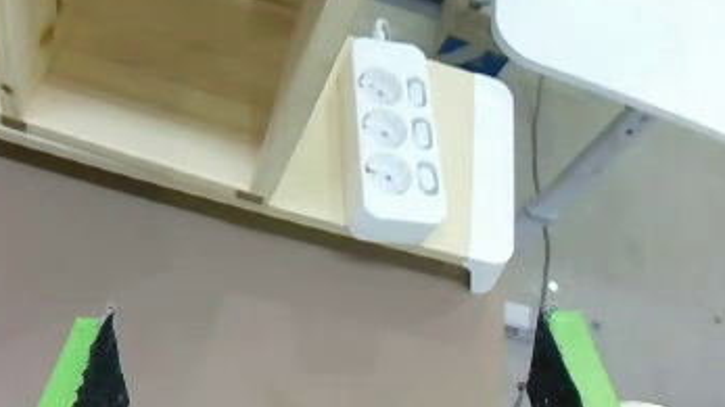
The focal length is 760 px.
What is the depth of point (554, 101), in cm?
214.0
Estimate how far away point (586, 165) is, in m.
1.124
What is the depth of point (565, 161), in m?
2.014
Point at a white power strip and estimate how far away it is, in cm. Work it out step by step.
Location: (393, 157)
Endpoints: (346, 142), (438, 138)
Span in the image = √((438 − 346)² + (142 − 138)²) = 92 px
Physical span ≈ 7.5 cm
Distance from the camera = focal length × physical span / span in the image = 760 × 7.5 / 92 = 62.0 cm
